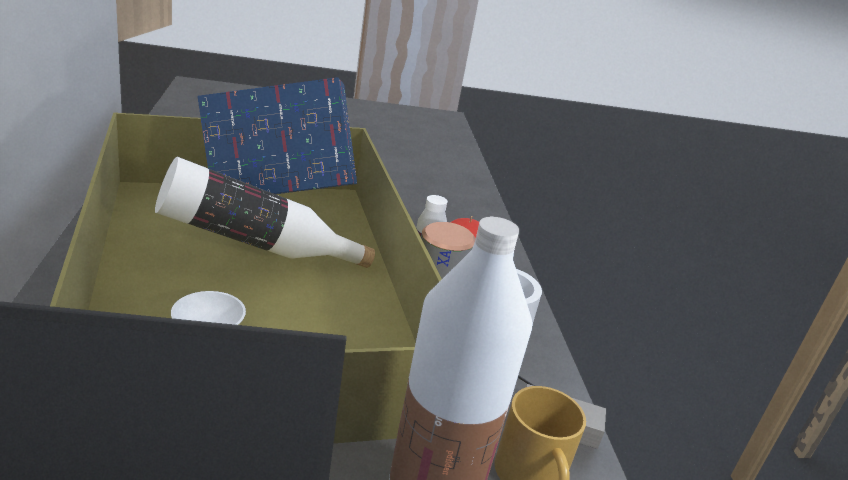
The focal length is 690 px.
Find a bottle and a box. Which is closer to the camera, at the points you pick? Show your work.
Bottle: at (251, 215), depth: about 88.5 cm
Box: at (281, 136), depth: about 98.4 cm
Comparison: 88.5 < 98.4
Closer: bottle
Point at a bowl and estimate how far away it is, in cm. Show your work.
Location: (209, 308)
Opposite edges: (176, 303), (245, 310)
Apparent size = sqrt((245 - 176)^2 + (310 - 303)^2) = 69 px
Real size: about 8.3 cm
Depth = focal length * real size / apparent size = 690 * 8.3 / 69 = 83.0 cm
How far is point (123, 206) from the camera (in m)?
1.053
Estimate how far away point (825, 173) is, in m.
4.930
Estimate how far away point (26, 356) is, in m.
0.497
